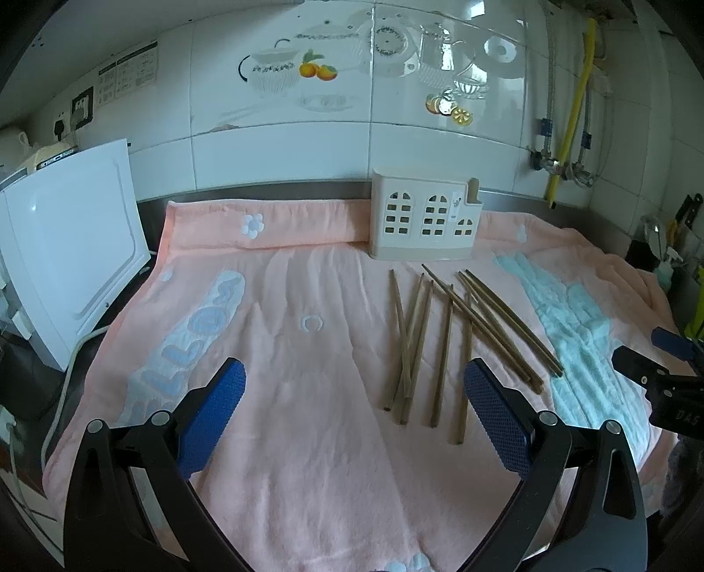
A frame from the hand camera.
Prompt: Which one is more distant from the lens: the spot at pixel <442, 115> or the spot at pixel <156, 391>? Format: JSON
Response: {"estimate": "spot at pixel <442, 115>"}

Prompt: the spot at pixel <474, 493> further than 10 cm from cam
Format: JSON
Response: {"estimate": true}

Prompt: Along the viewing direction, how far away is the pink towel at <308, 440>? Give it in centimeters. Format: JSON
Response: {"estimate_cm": 19.4}

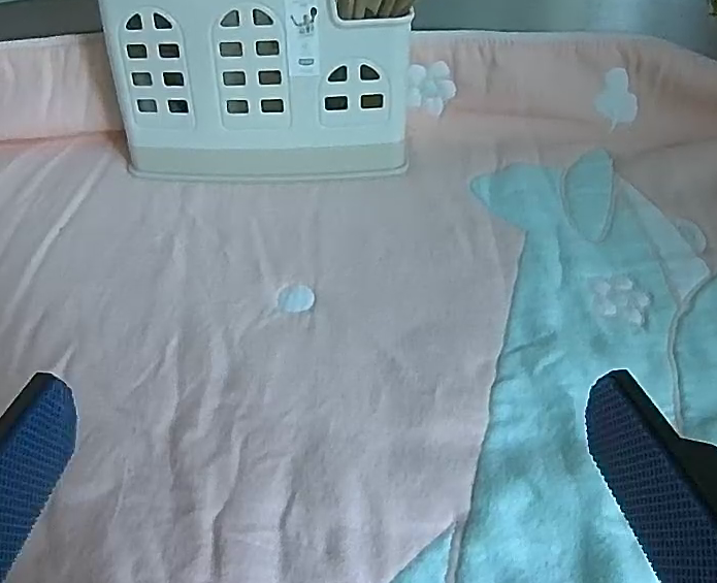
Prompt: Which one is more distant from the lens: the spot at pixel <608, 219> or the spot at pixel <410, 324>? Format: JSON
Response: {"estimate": "spot at pixel <608, 219>"}

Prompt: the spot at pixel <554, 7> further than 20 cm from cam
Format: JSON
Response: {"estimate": true}

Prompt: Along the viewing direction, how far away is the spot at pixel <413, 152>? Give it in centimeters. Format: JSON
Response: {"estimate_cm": 43.7}

